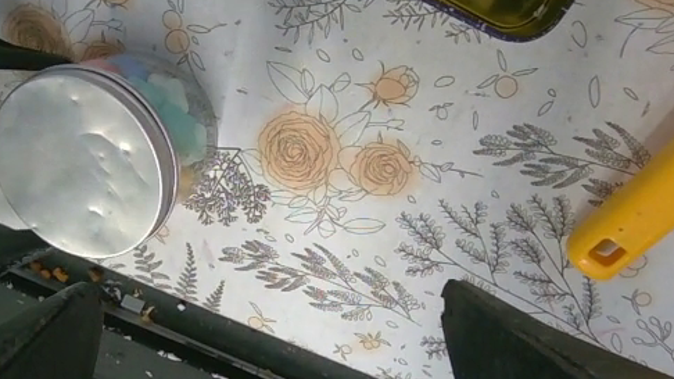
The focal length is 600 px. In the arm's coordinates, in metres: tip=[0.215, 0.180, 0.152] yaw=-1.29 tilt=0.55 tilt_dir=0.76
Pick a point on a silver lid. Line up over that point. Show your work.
Silver lid: at (85, 160)
Going straight down, the gripper lands at: (360, 144)
Gap right in the picture ≈ -0.105 m
Gap up in the picture ≈ 0.003 m
Picture right, in the arm's axes = (cos(yaw), sin(yaw)) = (cos(-1.29), sin(-1.29)) = (0.277, -0.961)
Picture up, in the arm's axes = (-sin(yaw), cos(yaw)) = (0.961, 0.277)
Move = gap right × picture right + gap up × picture up = -0.105 × (0.277, -0.961) + 0.003 × (0.961, 0.277) = (-0.026, 0.102) m
Goal = tip + move = (0.215, 0.180) + (-0.026, 0.102) = (0.189, 0.282) m
Length of the move = √((-0.026)² + 0.102²) = 0.105 m
Lined up to begin with (within 0.02 m)? 0.105 ≥ 0.02, so no
